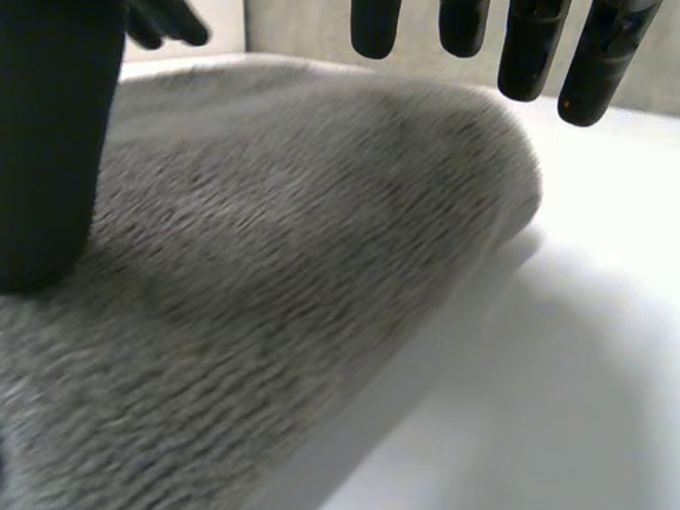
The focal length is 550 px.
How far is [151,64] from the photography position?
776 millimetres

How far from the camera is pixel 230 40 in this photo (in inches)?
34.31

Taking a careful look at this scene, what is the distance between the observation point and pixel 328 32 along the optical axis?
795 mm

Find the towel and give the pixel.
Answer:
(263, 278)

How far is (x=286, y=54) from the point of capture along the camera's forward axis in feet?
2.834

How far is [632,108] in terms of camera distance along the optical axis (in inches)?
22.15

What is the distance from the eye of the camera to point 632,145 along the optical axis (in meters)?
0.459

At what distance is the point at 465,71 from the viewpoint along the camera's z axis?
675 millimetres

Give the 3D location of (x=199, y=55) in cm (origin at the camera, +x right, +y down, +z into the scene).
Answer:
(-21.5, -30.6, 83.4)

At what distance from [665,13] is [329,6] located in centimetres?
44.0

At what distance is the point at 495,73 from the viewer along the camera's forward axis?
0.650 meters

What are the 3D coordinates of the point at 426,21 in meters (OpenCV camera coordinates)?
(0.110, -0.299, 0.686)
